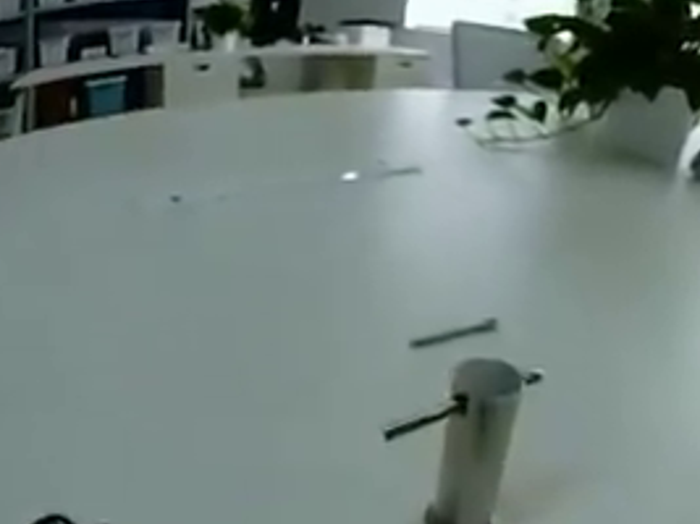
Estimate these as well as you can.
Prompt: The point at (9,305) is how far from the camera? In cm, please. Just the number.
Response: 30.8

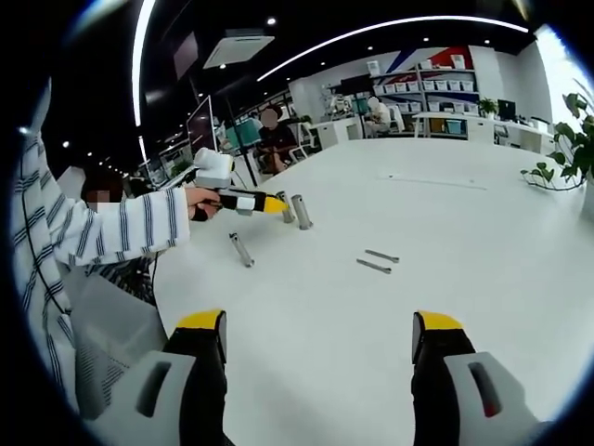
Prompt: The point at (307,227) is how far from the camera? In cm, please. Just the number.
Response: 36.5

